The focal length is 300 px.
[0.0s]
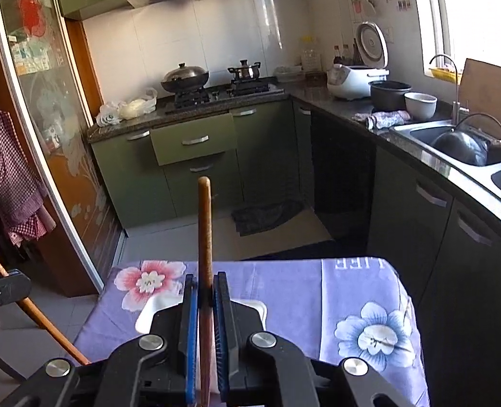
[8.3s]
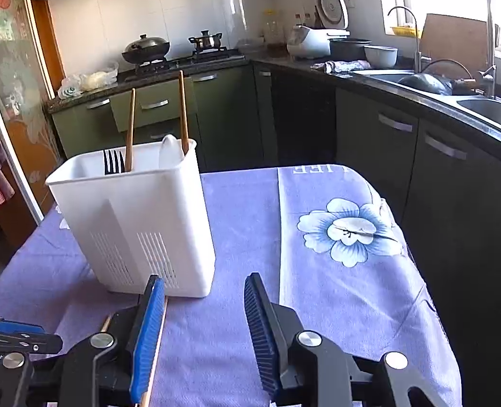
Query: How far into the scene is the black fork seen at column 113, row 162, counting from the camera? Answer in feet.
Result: 0.9
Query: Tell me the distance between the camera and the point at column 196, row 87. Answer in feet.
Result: 5.4
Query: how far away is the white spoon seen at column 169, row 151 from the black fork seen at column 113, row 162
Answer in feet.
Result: 0.2
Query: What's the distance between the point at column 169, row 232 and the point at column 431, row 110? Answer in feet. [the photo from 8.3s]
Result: 2.1
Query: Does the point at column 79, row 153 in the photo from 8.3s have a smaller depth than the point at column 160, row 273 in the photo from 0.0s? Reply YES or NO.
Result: NO
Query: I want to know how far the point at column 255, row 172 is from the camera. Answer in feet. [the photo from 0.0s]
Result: 6.3
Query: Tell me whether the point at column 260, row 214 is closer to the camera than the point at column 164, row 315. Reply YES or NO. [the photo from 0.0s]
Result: NO
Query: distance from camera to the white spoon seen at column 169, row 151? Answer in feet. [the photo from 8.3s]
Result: 0.9
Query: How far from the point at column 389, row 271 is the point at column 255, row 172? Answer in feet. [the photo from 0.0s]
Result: 4.8
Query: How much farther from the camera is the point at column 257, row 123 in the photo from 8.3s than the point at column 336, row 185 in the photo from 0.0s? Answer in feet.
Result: 1.5
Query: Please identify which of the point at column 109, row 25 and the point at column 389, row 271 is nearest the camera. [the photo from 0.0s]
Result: point at column 389, row 271
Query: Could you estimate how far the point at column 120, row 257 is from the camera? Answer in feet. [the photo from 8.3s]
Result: 0.9
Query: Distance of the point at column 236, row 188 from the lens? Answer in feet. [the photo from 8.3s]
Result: 1.6
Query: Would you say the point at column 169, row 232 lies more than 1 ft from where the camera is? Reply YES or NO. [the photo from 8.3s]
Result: NO
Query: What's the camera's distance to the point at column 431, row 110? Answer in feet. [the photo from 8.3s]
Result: 1.9
